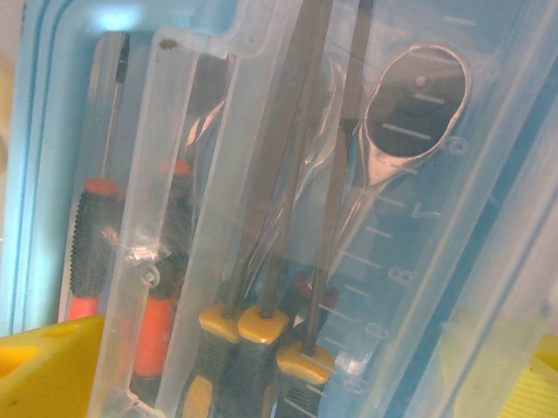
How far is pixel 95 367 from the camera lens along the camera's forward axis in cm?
8.2

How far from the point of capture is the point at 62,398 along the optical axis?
0.228 ft

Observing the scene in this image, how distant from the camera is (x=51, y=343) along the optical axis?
0.072 m

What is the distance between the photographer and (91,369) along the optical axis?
0.080 m

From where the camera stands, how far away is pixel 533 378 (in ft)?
0.204

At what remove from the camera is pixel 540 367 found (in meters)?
0.065

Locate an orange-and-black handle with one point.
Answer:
[91,236]

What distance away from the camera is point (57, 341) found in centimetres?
7.3

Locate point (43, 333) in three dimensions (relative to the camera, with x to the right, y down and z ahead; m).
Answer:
(-0.053, 0.028, 0.077)

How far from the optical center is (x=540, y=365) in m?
0.066

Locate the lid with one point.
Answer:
(170, 183)

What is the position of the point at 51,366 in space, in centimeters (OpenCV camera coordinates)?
(-4.4, 3.1, 6.6)
